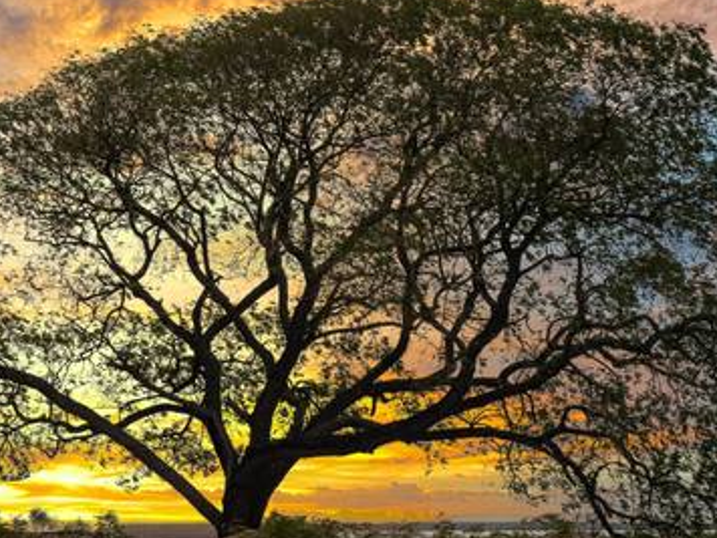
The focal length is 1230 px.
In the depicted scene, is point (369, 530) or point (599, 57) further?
point (599, 57)

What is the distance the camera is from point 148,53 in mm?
26256

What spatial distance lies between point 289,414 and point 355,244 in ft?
18.7

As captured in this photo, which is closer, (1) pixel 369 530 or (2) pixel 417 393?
(1) pixel 369 530

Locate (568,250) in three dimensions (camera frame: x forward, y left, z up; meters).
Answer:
(24.37, -4.12, 0.35)

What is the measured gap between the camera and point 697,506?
77.1ft

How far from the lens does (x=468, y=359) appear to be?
82.2 feet

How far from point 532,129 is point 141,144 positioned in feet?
27.3

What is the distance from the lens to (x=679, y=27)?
24880 millimetres

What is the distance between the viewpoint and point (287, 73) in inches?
990

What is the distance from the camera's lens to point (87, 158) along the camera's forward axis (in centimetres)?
2660

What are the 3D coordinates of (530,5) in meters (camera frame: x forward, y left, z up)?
(24.32, -3.35, 5.15)

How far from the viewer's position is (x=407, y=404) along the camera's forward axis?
26.9 metres

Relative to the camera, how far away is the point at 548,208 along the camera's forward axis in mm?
23945

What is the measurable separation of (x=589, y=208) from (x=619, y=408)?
12.9 ft

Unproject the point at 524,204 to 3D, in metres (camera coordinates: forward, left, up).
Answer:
(23.69, -3.16, 1.23)

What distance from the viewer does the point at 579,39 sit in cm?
2447

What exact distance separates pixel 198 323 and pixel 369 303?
411 cm

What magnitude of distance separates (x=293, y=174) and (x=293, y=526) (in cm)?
991

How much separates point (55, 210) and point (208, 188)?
3.49 meters
